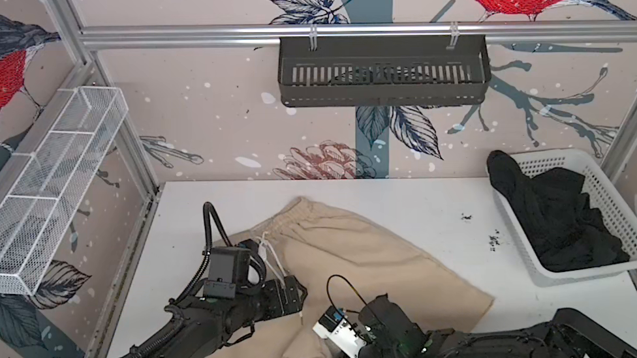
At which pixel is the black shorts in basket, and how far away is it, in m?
(553, 207), 1.100 m
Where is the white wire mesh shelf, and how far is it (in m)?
(60, 151), 0.859 m
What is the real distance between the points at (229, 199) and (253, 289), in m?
0.467
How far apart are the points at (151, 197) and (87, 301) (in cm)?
35.4
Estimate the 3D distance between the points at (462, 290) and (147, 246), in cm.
72.7
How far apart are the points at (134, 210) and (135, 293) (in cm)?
28.0
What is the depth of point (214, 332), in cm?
62.7
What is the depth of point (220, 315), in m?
0.645
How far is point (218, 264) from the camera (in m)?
0.723
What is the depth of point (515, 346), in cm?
55.9
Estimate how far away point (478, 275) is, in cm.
104.7
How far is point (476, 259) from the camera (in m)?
1.069
